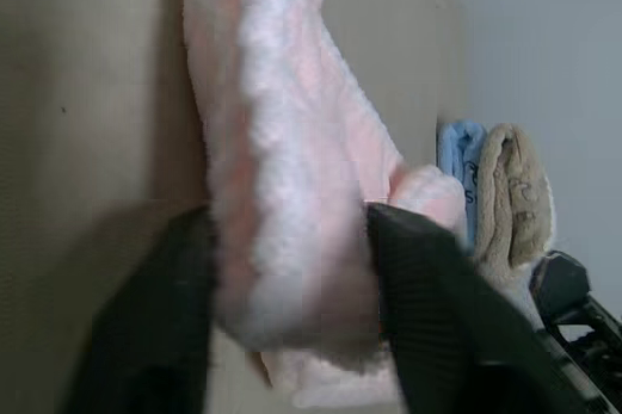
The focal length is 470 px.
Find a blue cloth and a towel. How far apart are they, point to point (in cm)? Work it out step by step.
Blue cloth: at (461, 138), depth ≈ 50.2 cm
Towel: at (516, 207), depth ≈ 47.0 cm
Difference across the image ≈ 8.3 cm
Depth difference = 50.2 - 47.0 = 3.2 cm
Straight-line distance = √(difference across the image² + depth difference²) = √(8.3² + 3.2²) = 8.9 cm
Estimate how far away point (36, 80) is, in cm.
8.3
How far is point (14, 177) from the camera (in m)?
0.08
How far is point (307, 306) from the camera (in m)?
0.08
